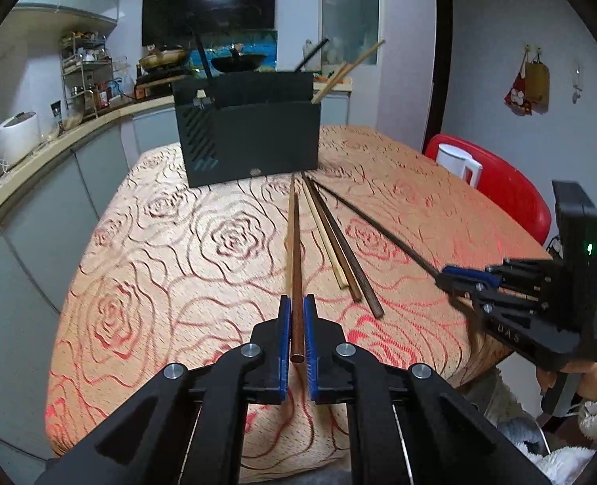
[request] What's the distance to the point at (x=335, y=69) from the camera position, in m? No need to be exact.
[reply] 1.19 m
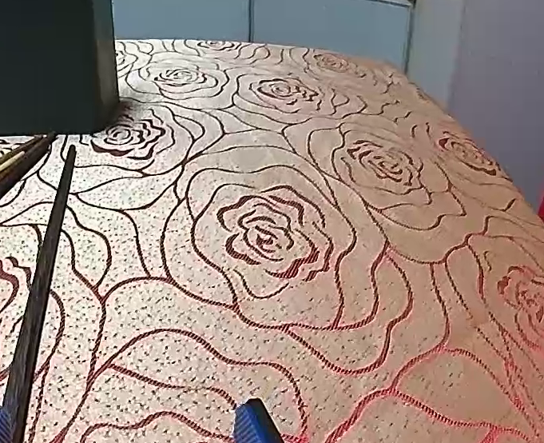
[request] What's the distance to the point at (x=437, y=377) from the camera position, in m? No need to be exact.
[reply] 0.17 m
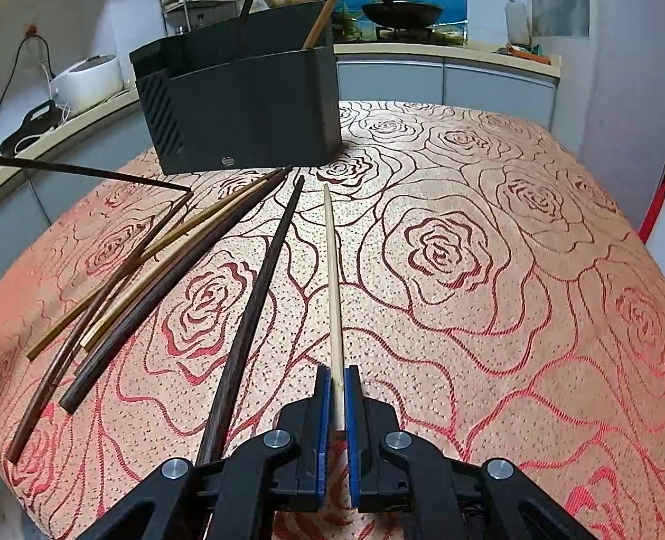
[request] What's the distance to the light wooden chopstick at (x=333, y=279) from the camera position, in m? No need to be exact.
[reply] 0.18 m
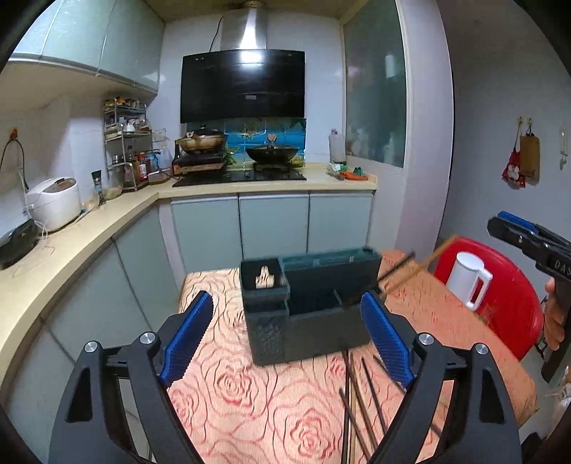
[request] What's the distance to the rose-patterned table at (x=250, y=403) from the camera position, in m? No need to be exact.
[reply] 0.25 m
